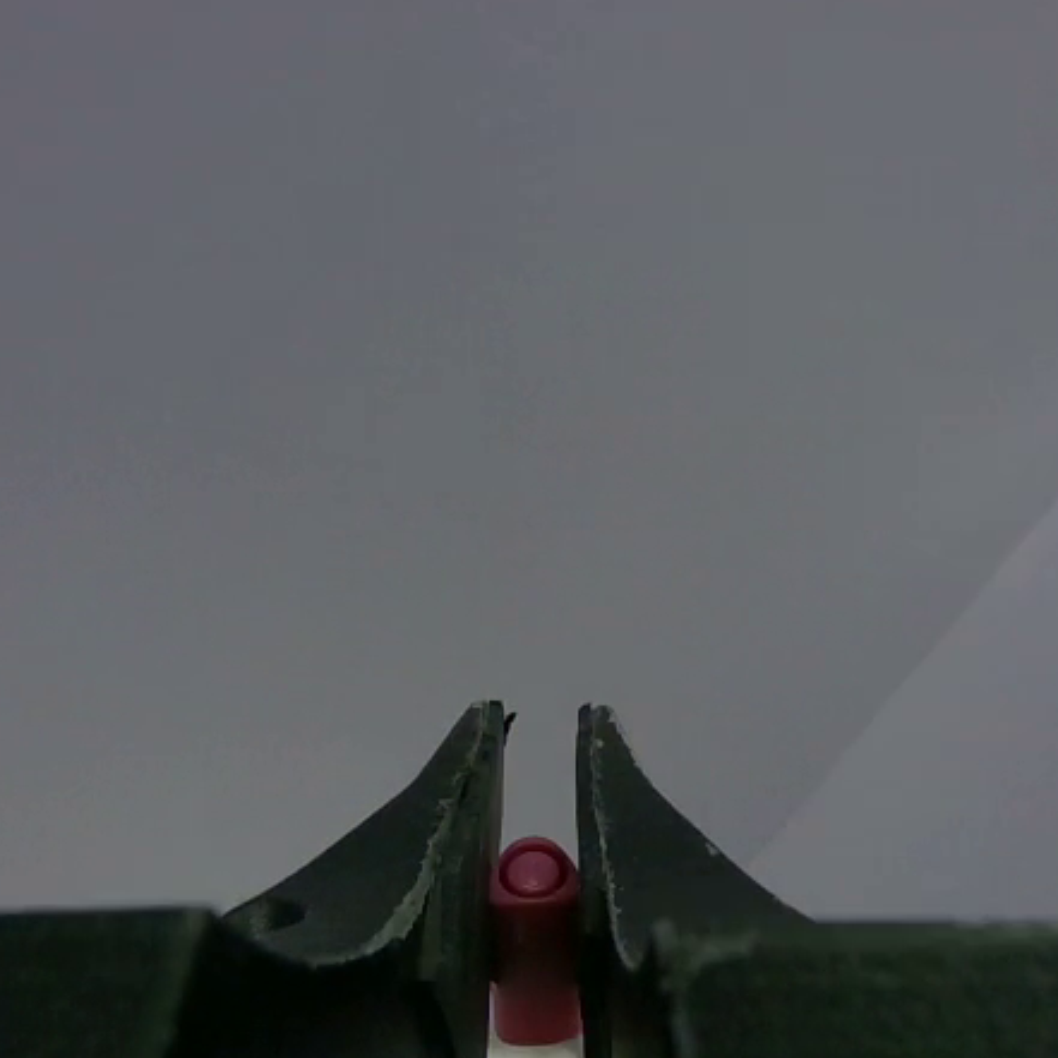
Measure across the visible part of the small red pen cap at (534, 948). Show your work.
Physical size ≈ 2.6 cm
Endpoints: (532, 838), (536, 1044)
Apparent size = √((536 − 532)² + (1044 − 838)²) = 206 px
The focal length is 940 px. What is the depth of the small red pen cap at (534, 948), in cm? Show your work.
Distance = focal length × physical size / apparent size = 940 × 2.6 / 206 = 11.9 cm
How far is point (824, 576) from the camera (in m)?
0.741
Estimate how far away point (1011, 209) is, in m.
0.632
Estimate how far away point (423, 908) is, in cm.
7.8
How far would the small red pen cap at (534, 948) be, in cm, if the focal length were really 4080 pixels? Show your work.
Distance = focal length × physical size / apparent size = 4080 × 2.6 / 206 = 51.5 cm
